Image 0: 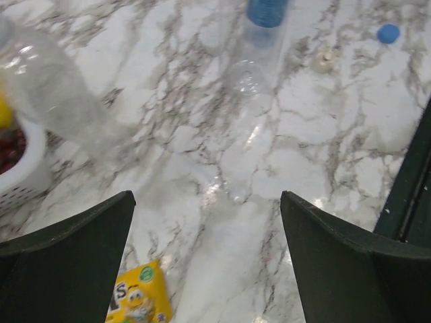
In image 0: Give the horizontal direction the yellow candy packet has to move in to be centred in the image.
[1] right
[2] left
1
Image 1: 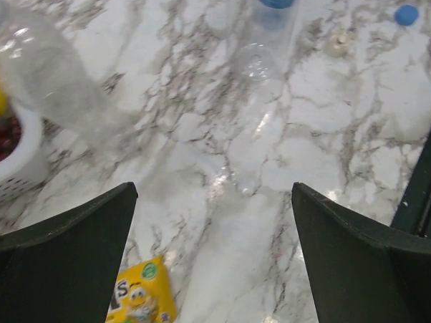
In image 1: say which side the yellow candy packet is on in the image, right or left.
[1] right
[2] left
2
